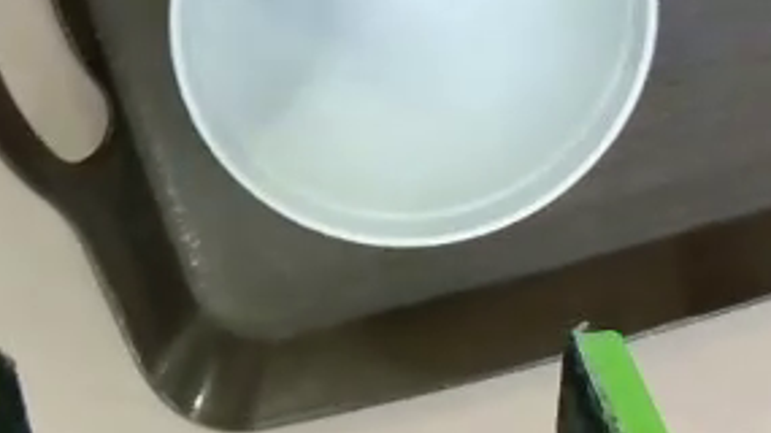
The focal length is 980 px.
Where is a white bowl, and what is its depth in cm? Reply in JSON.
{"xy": [412, 6], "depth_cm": 26.7}
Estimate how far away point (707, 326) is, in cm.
33.4
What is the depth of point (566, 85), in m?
0.25
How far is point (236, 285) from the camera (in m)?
0.31
